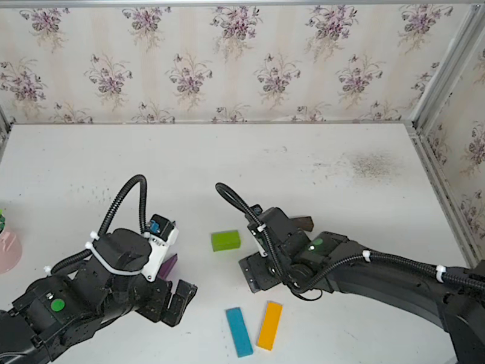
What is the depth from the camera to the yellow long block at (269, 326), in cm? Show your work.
Edge pixels: (263, 349), (275, 302)
True size ~ 9.4 cm
Size in pixels = sqrt((275 - 263)**2 + (349 - 302)**2) = 49 px
Focal length ~ 440 px
Distance = focal length * true size / size in pixels = 440 * 9.4 / 49 = 84.4 cm
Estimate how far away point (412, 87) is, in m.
1.20
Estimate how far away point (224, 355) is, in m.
0.84
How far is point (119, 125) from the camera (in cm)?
124.6
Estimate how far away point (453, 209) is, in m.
1.11
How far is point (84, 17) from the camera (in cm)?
102.5
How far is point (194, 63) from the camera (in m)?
1.13
